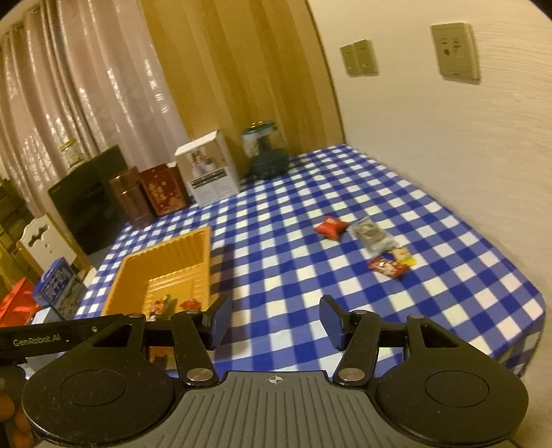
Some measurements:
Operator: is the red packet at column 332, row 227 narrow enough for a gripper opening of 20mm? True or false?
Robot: False.
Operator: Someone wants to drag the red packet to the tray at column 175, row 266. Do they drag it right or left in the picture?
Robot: left
